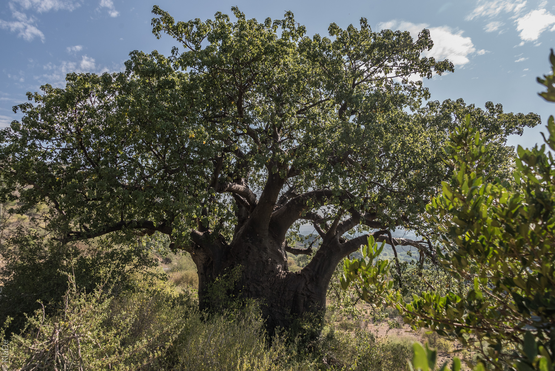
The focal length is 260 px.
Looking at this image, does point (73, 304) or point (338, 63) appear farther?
point (338, 63)

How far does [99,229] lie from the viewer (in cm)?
537

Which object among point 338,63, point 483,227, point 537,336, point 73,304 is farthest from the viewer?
point 338,63

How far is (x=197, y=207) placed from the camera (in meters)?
5.18

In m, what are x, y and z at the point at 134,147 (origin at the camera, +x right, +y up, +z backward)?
(-3.04, 0.82, -5.47)

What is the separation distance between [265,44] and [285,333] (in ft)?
21.1

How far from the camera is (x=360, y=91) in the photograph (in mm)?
6090

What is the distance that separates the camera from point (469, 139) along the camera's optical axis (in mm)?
1627

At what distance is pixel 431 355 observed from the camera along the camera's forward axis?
825 millimetres

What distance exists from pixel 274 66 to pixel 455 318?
6.41 meters

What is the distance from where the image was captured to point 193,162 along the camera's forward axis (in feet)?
17.8

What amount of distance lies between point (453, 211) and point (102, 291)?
6.26 metres

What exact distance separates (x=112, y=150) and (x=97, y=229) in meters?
1.76

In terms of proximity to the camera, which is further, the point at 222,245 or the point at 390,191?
the point at 222,245

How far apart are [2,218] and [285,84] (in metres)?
9.73

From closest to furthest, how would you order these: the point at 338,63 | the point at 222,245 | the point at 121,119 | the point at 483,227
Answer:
the point at 483,227 → the point at 121,119 → the point at 338,63 → the point at 222,245

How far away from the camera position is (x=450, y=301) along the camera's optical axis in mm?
1407

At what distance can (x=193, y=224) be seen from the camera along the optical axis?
18.0 ft

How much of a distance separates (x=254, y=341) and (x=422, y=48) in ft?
24.3

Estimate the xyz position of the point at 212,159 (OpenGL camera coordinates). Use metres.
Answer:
(-1.57, 0.63, -6.14)

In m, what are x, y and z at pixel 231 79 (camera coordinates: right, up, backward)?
(-1.12, 2.54, -6.17)

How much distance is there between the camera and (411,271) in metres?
6.67
